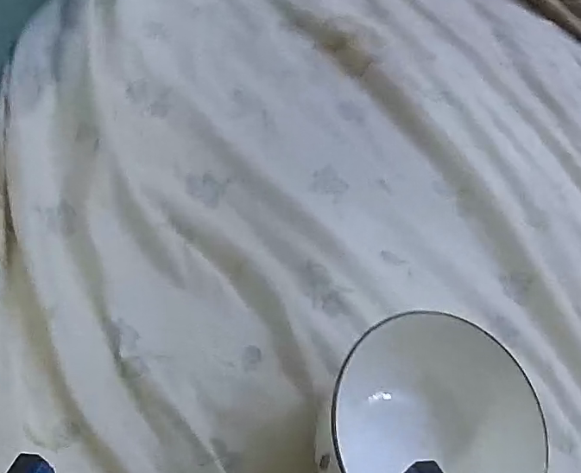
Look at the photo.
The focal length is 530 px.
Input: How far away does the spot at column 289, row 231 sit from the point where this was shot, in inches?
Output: Around 12.1in.
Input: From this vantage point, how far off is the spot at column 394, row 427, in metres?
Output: Depth: 0.256m.
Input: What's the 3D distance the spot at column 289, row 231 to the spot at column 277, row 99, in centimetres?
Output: They're about 11.0cm apart.
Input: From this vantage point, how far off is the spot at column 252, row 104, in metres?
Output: Around 0.354m.
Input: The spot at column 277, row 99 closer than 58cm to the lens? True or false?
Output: True
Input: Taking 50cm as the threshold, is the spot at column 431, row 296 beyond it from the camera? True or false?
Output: False
